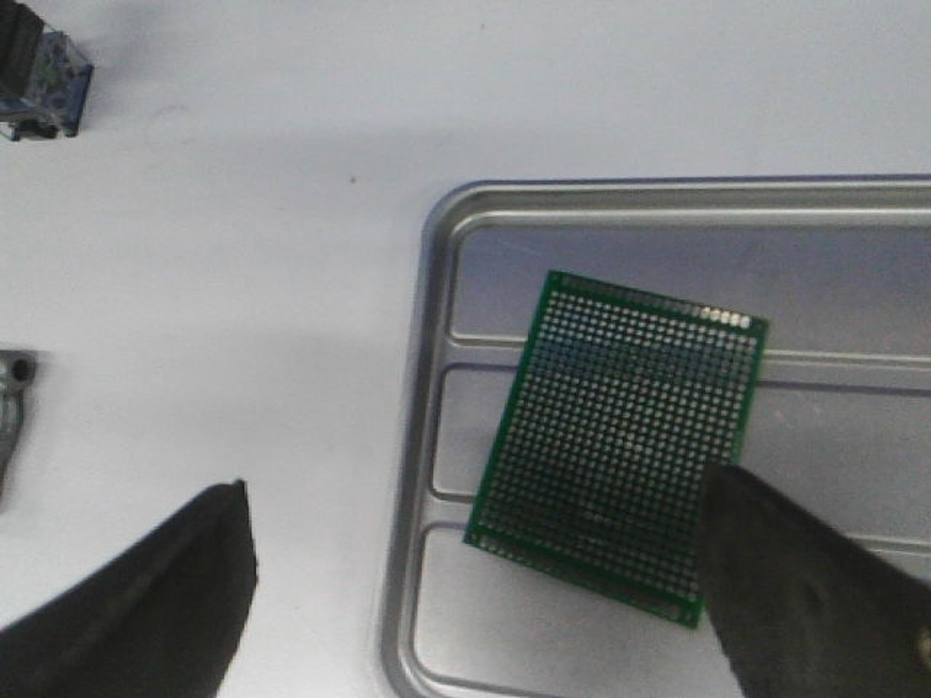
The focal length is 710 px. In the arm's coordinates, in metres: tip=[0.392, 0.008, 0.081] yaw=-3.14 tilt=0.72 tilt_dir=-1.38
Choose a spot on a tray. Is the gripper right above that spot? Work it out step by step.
Tray: at (421, 436)
Going straight down, the gripper lands at: (526, 553)
Offset right in the picture ≈ -0.029 m
Offset up in the picture ≈ 0.032 m
Picture right, in the arm's axes = (cos(yaw), sin(yaw)) = (cos(-3.14), sin(-3.14)) = (-1.000, -0.002)
Picture up, in the arm's axes = (-sin(yaw), cos(yaw)) = (0.002, -1.000)
Move = offset right × picture right + offset up × picture up = -0.029 × (-1.000, -0.002) + 0.032 × (0.002, -1.000) = (0.029, -0.032) m
Target = tip + move = (0.392, 0.008) + (0.029, -0.032) = (0.421, -0.024) m
Length of the move = √(0.029² + (-0.032)²) = 0.043 m
Lined up (within 0.02 m)? 0.043 ≥ 0.02, so no
